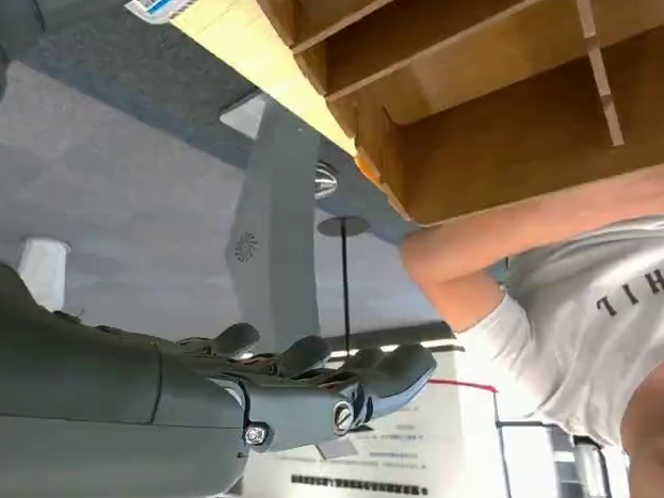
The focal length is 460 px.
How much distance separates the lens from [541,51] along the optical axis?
0.22 metres

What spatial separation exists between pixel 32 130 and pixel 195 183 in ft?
2.21

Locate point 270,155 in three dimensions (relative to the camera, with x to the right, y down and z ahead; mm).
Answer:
(-189, -284, 1389)

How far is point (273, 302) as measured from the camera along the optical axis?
1.24 metres

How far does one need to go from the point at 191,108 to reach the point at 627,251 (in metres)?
1.34

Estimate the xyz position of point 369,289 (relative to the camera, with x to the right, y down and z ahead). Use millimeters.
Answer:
(308, 344, 3955)

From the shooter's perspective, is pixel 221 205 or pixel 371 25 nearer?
pixel 371 25

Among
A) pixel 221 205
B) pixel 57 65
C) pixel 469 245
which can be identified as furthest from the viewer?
pixel 221 205

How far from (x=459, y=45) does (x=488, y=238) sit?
0.34m

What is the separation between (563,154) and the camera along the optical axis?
0.21 meters

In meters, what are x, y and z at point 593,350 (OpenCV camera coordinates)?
(0.392, 0.153, 0.722)

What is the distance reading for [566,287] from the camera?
744mm

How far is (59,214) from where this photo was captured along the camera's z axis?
2.31 m

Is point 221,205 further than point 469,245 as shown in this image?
Yes

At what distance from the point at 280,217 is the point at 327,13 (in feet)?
3.89

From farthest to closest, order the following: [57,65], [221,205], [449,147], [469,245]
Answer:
[221,205] → [57,65] → [469,245] → [449,147]

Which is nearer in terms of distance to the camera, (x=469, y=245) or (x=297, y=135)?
(x=469, y=245)

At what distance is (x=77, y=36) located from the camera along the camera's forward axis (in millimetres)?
1231

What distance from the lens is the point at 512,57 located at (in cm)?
22.6

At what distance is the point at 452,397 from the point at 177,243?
3343 millimetres

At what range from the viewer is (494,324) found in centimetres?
68.6

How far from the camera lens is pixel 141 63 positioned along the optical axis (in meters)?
1.34

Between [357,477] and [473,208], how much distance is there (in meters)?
5.41
